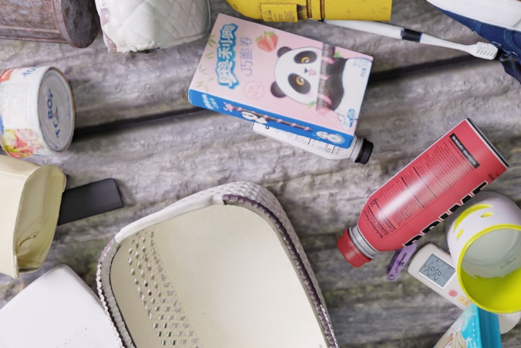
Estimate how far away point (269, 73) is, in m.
0.636
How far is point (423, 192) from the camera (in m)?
0.645
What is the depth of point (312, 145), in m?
0.659
